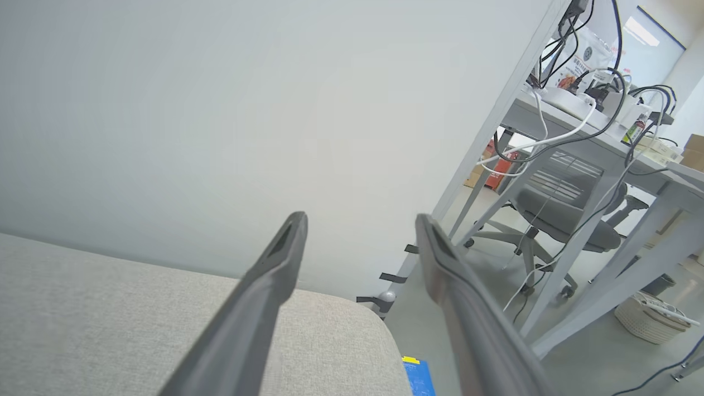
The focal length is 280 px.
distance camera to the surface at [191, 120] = 15.2 in
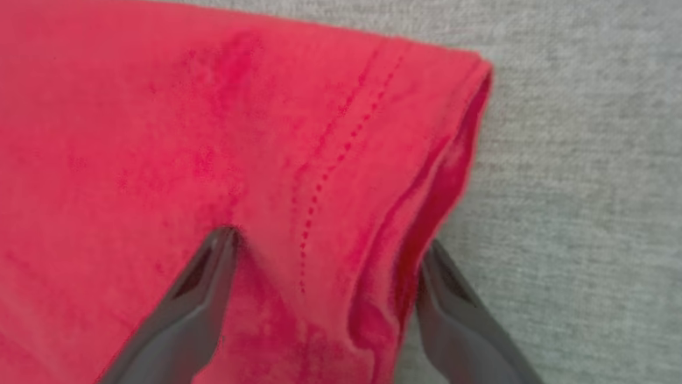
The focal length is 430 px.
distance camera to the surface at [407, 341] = 4.0 in
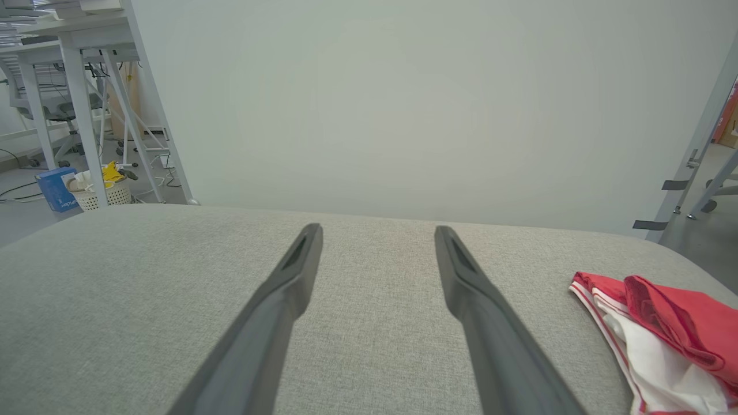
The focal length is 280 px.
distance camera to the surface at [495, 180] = 23.9 in
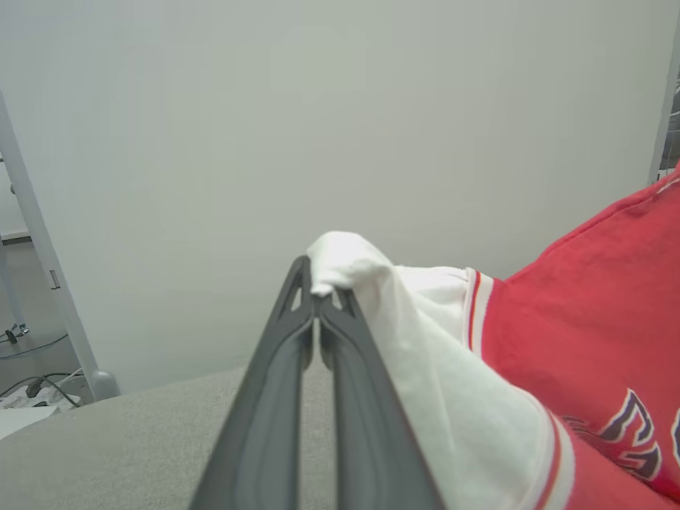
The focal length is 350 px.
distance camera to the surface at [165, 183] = 20.6 in
